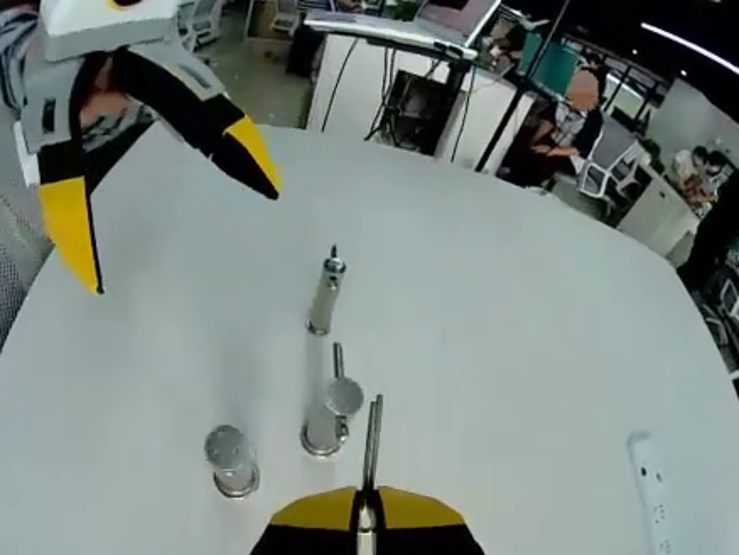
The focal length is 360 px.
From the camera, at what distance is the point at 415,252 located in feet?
1.15

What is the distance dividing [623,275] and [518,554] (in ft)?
1.70

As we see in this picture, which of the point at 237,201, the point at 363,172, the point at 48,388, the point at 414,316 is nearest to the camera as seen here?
the point at 48,388

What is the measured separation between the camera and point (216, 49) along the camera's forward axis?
135.52 inches

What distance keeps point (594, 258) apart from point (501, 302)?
29.2 centimetres

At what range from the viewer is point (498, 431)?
238 mm

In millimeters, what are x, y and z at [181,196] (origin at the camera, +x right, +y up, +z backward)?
(-185, 87, -317)

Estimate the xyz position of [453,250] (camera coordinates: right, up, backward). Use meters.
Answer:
(0.089, 0.030, -0.373)

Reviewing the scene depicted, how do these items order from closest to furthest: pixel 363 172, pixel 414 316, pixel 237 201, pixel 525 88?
1. pixel 414 316
2. pixel 237 201
3. pixel 363 172
4. pixel 525 88

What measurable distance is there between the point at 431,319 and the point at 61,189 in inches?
10.67

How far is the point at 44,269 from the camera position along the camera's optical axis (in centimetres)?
21.4

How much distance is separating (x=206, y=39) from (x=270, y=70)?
114.3 centimetres

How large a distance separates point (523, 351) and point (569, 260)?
231mm

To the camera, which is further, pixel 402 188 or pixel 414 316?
pixel 402 188

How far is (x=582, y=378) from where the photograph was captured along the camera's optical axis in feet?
1.00

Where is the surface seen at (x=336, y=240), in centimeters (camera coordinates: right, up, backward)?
(-3.0, 3.5, -32.9)

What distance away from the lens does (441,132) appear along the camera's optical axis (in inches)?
29.59

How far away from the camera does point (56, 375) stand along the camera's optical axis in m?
0.17

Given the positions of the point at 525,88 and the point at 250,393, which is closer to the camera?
the point at 250,393

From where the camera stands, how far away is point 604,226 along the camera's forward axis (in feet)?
2.08

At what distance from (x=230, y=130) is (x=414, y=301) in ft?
0.66

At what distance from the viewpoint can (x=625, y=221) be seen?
2728 millimetres

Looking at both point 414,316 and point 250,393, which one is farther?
point 414,316
